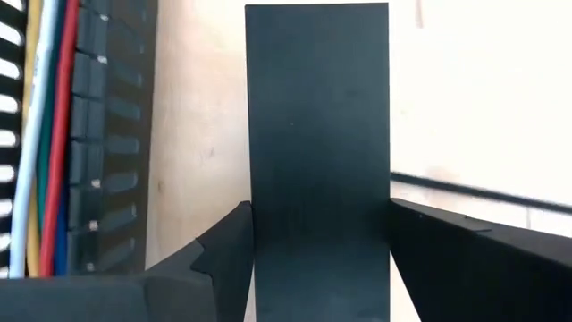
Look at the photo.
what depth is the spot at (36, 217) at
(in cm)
It's about 11.8 cm away.
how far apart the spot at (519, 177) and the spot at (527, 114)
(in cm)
Around 3.3 cm, point to point.
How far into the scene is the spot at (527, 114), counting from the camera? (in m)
It's 0.150 m away.
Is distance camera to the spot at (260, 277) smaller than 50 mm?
no
